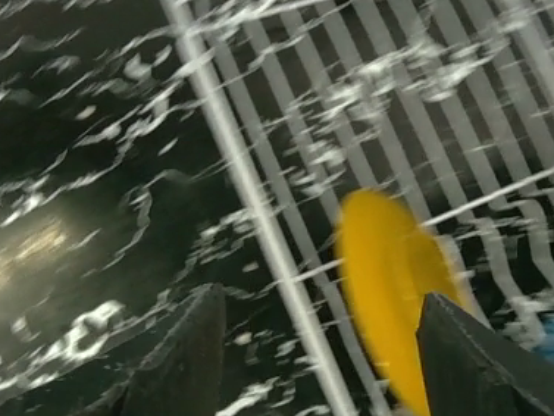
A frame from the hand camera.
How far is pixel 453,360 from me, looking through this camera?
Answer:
10.8 centimetres
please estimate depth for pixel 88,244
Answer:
38.7 centimetres
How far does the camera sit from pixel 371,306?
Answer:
28.3 centimetres
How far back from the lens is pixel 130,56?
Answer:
42.4 centimetres
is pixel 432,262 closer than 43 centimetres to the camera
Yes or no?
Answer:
yes
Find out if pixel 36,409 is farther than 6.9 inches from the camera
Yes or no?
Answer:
no
